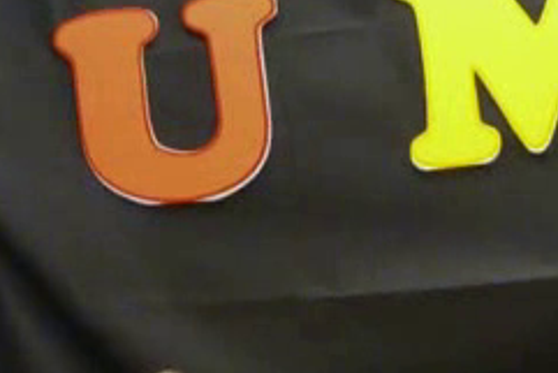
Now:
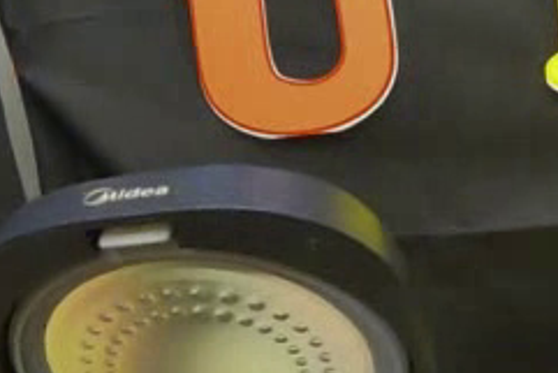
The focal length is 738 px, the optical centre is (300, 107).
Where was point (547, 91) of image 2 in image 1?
[411, 168]
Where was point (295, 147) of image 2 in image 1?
[172, 213]
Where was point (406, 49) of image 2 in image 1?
[279, 125]
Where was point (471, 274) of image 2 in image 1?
[337, 335]
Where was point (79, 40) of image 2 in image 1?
out of view
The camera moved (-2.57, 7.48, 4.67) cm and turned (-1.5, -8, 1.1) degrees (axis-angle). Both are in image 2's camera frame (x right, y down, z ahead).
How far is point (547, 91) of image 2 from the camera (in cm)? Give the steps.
Same point in image 1: (411, 168)
Lens distortion: too large to triangulate
Depth ≈ 77.8 cm
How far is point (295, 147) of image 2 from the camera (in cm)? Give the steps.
Same point in image 1: (172, 213)
Lens distortion: too large to triangulate
Depth ≈ 89.3 cm
